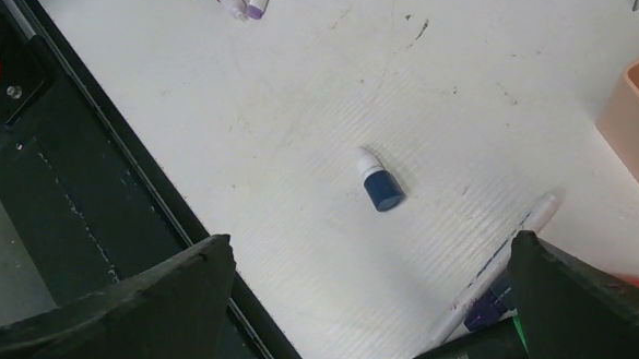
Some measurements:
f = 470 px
Q: Imagine looking back at the camera from the far side of the scene. Would the white pen near [545, 206] be on your left or right compared to the small blue cap near [381, 187]?
A: Left.
Q: If this photo were flipped top to bottom, would the small blue cap near [381, 187] appear to the left or right of the white pen near [545, 206]?
A: Left.
